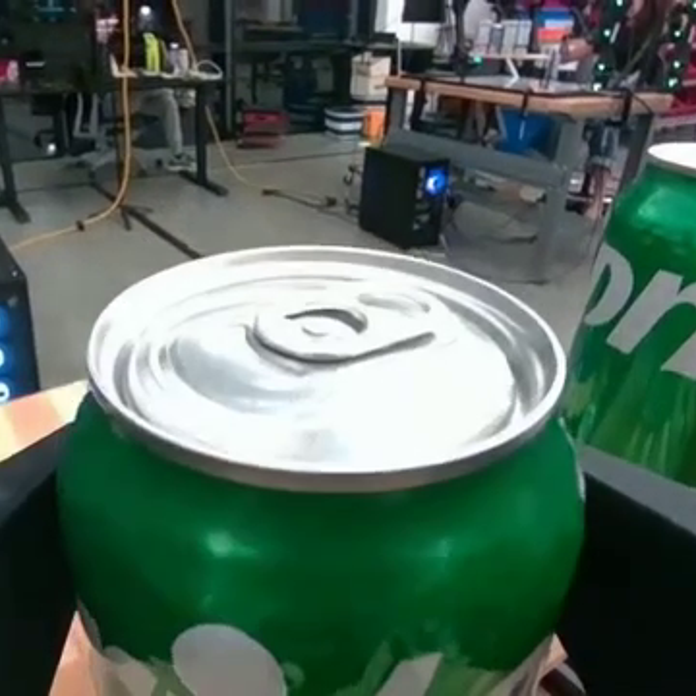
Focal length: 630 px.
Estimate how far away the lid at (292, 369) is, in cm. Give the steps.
Physical size ≈ 5.6 cm
Opposite edges: (89, 369), (563, 369)
Size in pixels = 563 - 89 = 474 px
Depth = focal length × physical size / size in pixels = 630 × 5.6 / 474 = 7.4 cm
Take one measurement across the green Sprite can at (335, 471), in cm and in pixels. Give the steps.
Physical size ≈ 6.3 cm
Opposite edges: (60, 471), (579, 471)
Size in pixels = 579 - 60 = 519 px
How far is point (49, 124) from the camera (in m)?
4.25
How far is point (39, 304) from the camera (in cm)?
269.6
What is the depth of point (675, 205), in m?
0.16
